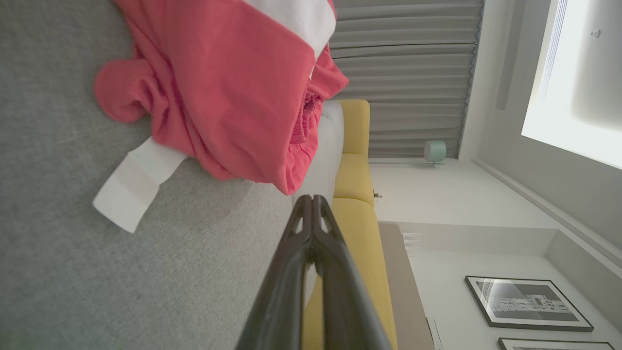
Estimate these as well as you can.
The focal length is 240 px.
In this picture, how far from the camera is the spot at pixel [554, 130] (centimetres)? Roughly 190 centimetres.
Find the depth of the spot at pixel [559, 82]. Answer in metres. It's about 1.84 metres away.
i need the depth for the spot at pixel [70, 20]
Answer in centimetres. 9 centimetres from the camera.
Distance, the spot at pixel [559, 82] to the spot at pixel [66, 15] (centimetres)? I get 287 centimetres.
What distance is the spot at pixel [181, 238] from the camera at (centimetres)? The depth is 16 centimetres.
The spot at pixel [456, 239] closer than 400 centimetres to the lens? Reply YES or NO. YES
